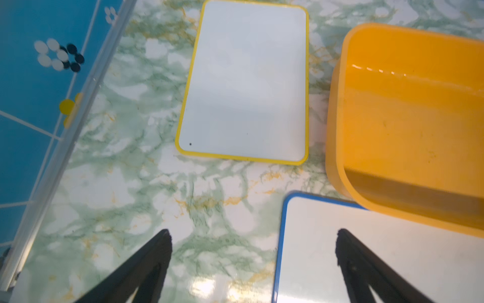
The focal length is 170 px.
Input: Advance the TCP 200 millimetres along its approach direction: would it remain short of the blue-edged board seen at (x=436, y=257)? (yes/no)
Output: No.
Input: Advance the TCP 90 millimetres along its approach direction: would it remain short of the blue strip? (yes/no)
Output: Yes.
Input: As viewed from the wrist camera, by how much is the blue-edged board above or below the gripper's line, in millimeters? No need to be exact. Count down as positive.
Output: +156
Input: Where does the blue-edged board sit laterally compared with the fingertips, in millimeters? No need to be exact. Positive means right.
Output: +262
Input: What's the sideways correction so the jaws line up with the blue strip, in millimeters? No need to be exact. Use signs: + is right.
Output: +77
